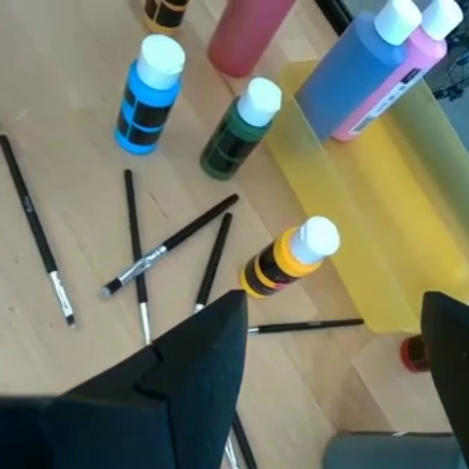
fingertips to the blue bottle seen at (152, 88) along approach axis: 20 cm
forward distance from fingertips along the approach axis to the small yellow paint bottle seen at (288, 259): 17 cm
the blue bottle seen at (152, 88) up/down offset (gripper frame): 5 cm up
offset from gripper axis to the green bottle seen at (238, 134): 6 cm left; 1 cm up
the yellow tray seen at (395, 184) from gripper fingertips: 39 cm
the blue bottle seen at (152, 88) offset from gripper (L/R): 11 cm left
